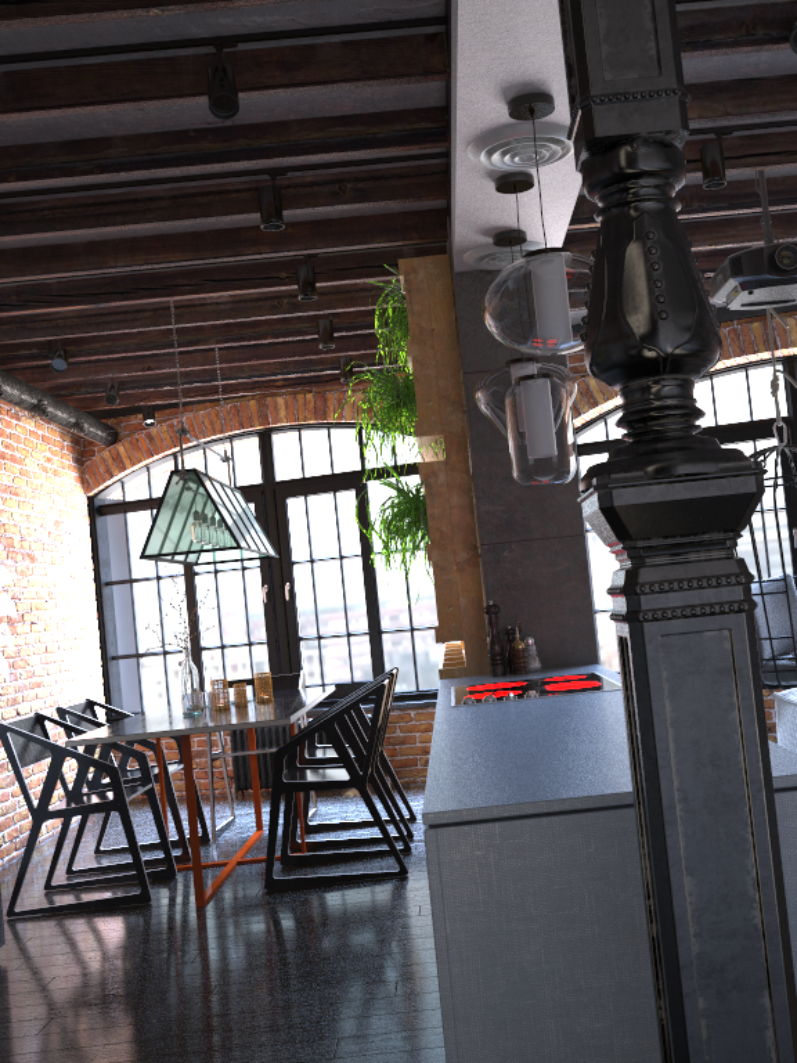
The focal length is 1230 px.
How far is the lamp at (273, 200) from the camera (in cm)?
436.7
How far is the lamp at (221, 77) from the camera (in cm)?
334.4
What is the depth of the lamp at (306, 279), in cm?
540.4
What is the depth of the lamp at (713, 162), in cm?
441.3
